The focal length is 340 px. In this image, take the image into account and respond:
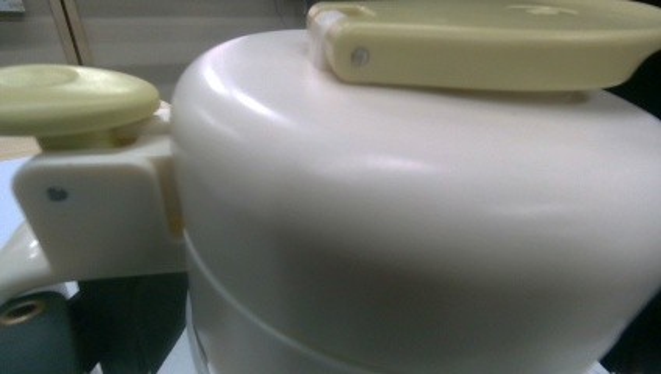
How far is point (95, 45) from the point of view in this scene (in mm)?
1084

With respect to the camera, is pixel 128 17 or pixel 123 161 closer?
pixel 123 161

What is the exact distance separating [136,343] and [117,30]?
53.23 inches

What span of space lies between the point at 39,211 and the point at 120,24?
134.9cm

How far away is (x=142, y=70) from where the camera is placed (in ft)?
3.946

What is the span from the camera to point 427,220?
0.130ft

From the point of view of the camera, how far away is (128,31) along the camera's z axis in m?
1.126

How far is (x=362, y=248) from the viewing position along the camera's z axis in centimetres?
4.1

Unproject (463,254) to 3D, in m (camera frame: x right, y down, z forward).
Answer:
(0.016, 0.008, 0.040)

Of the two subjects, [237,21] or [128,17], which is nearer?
[128,17]

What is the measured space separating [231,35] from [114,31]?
0.396 metres

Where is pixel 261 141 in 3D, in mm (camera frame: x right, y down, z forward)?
(-9, -6, 43)

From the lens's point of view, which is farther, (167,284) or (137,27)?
(137,27)

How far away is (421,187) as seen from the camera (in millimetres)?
40

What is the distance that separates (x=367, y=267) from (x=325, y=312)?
1.0 centimetres

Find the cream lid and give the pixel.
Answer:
[476,50]

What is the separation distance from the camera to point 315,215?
0.133 feet

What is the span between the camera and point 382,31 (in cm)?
4.6
